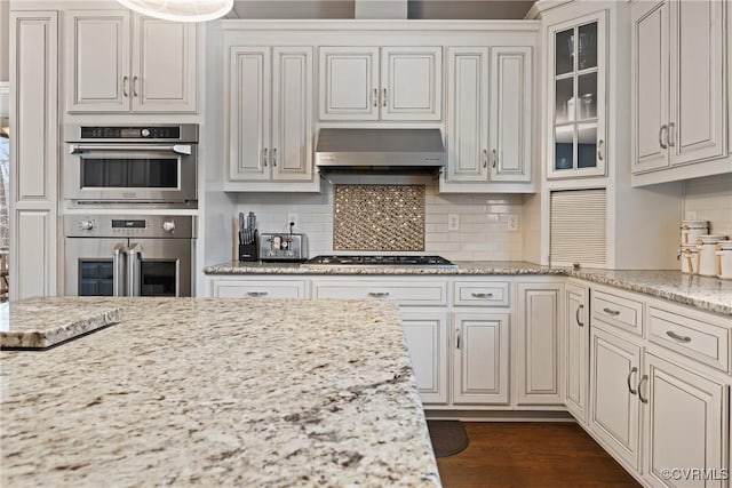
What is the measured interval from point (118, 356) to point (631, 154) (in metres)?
2.68

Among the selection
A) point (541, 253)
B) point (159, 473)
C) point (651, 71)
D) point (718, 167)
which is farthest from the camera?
point (541, 253)

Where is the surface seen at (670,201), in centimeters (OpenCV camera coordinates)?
(172, -24, 257)

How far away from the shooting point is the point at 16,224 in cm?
265

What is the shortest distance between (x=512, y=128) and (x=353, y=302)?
6.71 feet

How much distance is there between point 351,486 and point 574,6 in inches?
121

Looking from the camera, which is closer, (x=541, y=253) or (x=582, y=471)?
(x=582, y=471)

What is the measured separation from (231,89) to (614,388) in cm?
274

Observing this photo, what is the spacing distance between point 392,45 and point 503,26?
27.9 inches

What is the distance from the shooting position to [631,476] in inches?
82.1

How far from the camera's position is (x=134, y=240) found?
8.55ft

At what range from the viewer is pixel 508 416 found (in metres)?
2.73

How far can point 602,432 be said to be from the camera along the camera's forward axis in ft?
7.13

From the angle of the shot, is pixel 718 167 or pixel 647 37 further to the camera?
pixel 647 37

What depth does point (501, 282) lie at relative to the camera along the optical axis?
104 inches

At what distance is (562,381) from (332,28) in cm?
258

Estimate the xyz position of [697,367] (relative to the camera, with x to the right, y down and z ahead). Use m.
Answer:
(1.09, 0.41, 1.51)

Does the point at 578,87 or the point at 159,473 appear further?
the point at 578,87

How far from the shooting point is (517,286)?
8.69ft

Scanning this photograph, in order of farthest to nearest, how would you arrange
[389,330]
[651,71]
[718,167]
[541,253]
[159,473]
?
[541,253], [651,71], [718,167], [389,330], [159,473]

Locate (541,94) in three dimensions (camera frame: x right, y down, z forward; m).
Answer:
(1.11, -0.94, 2.88)

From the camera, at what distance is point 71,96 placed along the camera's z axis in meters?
2.67

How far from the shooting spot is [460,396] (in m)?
2.67
